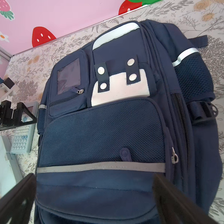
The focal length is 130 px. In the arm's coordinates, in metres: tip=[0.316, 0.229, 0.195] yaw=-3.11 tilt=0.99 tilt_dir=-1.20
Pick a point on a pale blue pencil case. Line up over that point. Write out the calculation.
Pale blue pencil case: at (4, 161)
Where the gripper would land: (122, 176)
Gap right in the image ≈ -0.390 m
Gap up in the image ≈ 0.036 m
Image right, in the arm's axes = (cos(yaw), sin(yaw)) = (cos(-3.11), sin(-3.11)) = (-1.000, -0.032)
Image up, in the arm's axes = (-sin(yaw), cos(yaw)) = (0.032, -1.000)
Move = gap right * image right + gap up * image up = -0.390 * (-1.000, -0.032) + 0.036 * (0.032, -1.000) = (0.391, -0.024) m
New position = tip + move = (0.316, 0.229) + (0.391, -0.024) = (0.707, 0.205) m
Distance to move = sqrt(0.391^2 + (-0.024)^2) = 0.392 m
Lined up before the move (within 0.02 m)? 0.392 >= 0.02, so no
